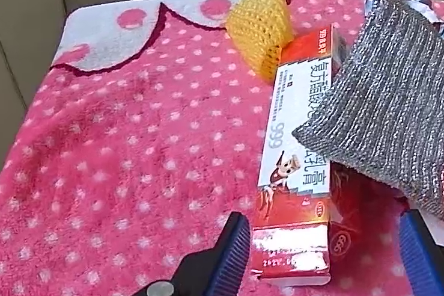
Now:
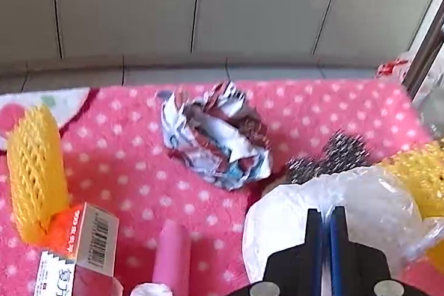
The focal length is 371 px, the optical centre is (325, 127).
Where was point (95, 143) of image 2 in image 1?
[300, 24]
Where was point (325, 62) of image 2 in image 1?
hidden
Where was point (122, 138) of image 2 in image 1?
[323, 22]
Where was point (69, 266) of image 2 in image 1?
[325, 60]
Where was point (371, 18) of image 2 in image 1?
out of view
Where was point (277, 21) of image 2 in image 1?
out of view
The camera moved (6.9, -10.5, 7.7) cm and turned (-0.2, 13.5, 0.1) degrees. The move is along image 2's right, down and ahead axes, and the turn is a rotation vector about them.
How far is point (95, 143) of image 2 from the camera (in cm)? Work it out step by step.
Match in image 1: (300, 24)
Lens distortion: too large to triangulate
Depth: about 23.1 cm
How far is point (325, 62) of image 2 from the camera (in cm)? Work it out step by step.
Match in image 1: hidden, so can't triangulate
Depth: about 124.3 cm
